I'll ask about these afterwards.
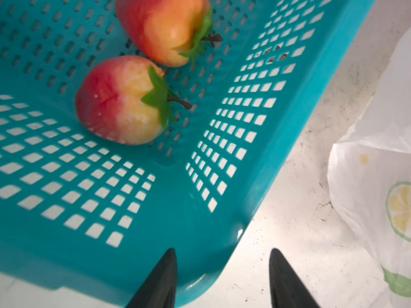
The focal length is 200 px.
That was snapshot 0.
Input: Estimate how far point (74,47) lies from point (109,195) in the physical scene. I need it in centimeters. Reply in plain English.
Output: approx 12.4 cm
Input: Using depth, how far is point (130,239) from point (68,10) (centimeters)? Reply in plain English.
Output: The distance is about 17.5 cm.
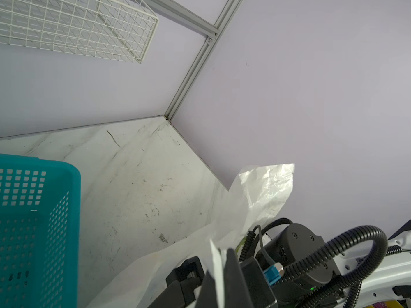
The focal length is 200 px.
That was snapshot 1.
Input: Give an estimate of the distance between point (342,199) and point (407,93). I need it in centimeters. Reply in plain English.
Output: Roughly 35.7 cm in a straight line.
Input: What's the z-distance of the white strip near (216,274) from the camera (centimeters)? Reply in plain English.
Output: 7.7 cm, roughly.
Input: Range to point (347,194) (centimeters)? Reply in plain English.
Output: Its depth is about 63.2 cm.
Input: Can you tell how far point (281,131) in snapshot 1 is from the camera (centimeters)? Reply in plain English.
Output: Roughly 69.9 cm from the viewpoint.
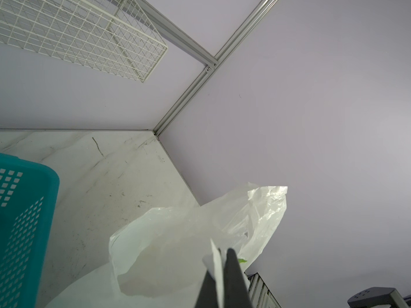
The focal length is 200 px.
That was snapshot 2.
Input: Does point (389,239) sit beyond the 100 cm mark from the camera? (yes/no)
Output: No.
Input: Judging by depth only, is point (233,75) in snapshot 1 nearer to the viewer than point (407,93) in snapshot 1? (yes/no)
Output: No.
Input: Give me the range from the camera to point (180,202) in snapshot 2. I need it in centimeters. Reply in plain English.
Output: It's roughly 74.9 cm from the lens.
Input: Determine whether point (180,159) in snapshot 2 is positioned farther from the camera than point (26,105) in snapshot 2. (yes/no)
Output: Yes.
